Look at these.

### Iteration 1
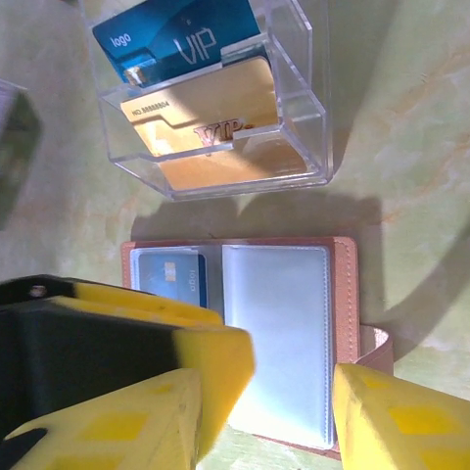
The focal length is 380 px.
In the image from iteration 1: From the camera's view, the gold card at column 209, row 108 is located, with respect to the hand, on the left.
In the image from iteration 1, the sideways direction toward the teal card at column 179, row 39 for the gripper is left.

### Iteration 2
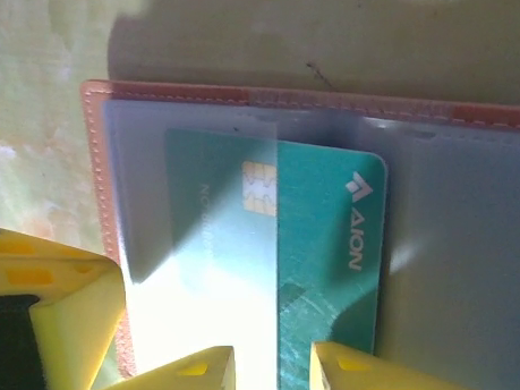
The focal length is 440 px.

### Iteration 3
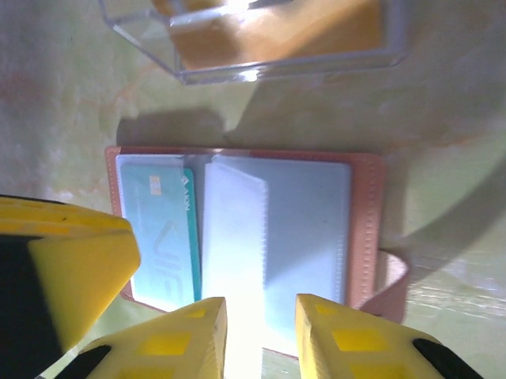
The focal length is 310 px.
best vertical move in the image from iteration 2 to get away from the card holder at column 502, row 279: down
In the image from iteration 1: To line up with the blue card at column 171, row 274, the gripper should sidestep left.
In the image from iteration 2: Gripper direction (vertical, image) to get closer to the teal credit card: up.
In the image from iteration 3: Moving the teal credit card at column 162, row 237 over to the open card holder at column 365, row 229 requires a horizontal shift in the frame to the right.
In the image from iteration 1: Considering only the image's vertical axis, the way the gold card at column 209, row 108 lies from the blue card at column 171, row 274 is up.
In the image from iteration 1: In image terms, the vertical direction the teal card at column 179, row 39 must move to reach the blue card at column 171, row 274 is down.
